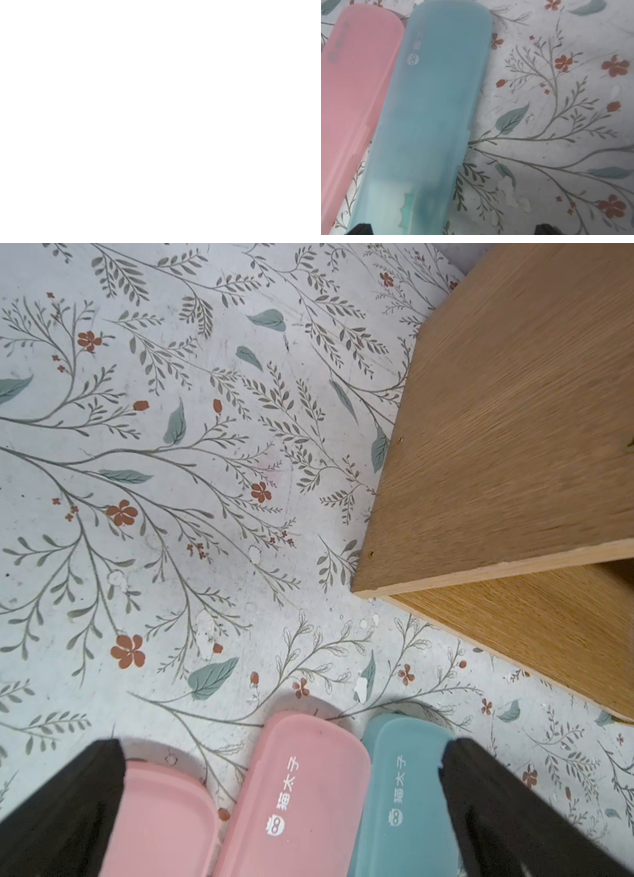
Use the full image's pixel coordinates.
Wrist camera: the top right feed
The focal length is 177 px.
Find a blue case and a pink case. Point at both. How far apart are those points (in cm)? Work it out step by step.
Blue case: pixel (430, 122), depth ~ 14.1 cm
Pink case: pixel (333, 133), depth ~ 15.7 cm
Offset across the image ~ 8.8 cm
Depth offset = 15.7 - 14.1 = 1.6 cm
Straight-line distance = sqrt(offset across the image**2 + depth offset**2) = sqrt(8.8**2 + 1.6**2) = 8.9 cm
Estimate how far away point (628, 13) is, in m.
0.139
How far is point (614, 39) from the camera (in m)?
0.138
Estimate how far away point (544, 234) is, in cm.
9.3
